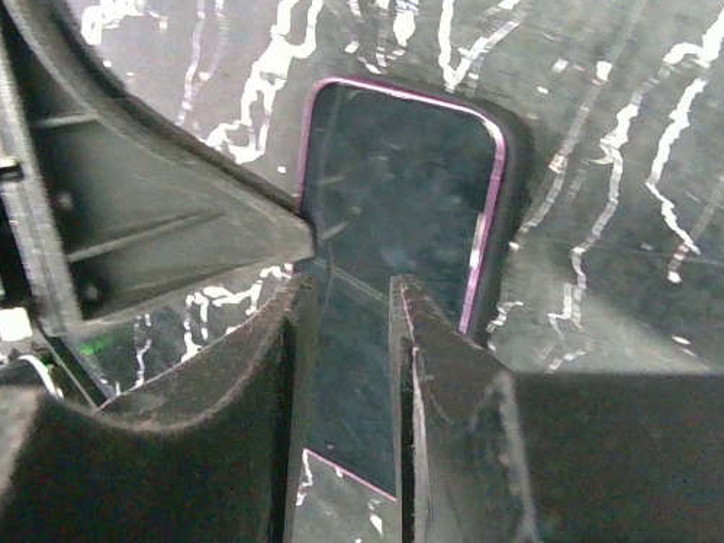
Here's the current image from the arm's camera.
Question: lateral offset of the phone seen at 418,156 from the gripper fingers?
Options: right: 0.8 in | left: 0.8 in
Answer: right: 0.8 in

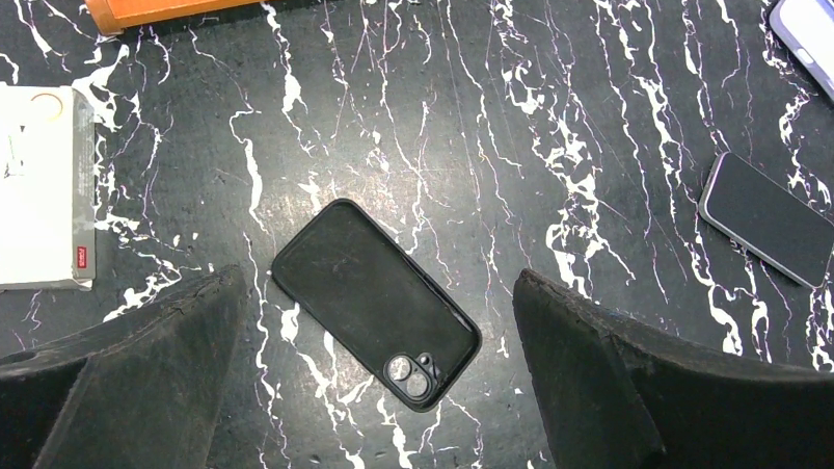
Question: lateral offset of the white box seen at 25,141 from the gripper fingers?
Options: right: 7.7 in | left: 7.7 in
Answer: left: 7.7 in

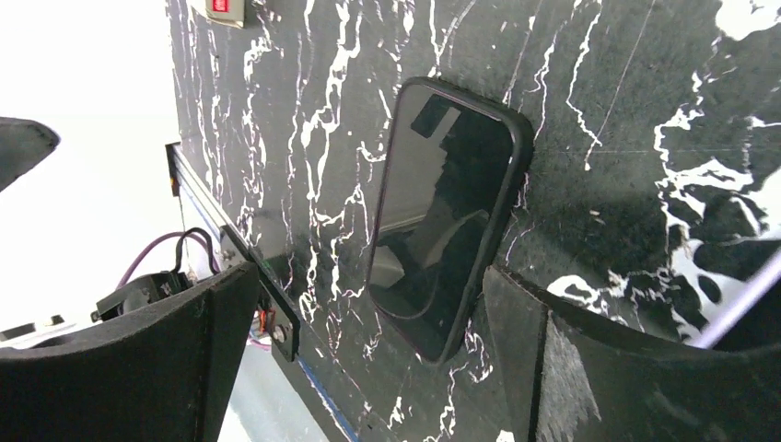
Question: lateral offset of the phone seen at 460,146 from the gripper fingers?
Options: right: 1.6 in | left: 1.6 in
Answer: right: 1.6 in

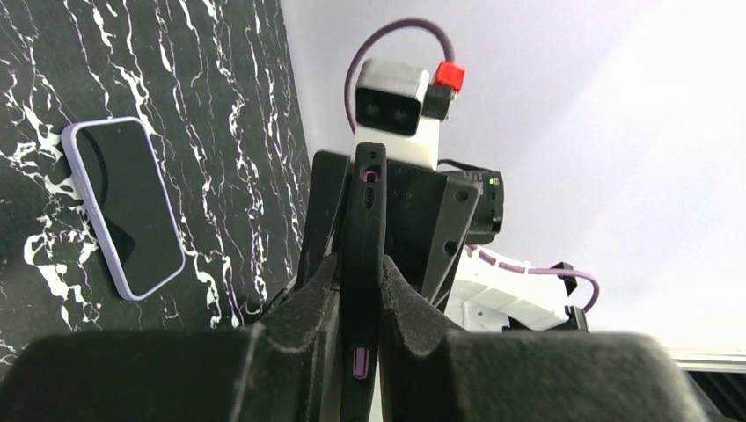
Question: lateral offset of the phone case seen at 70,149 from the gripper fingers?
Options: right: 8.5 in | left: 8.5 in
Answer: left: 8.5 in

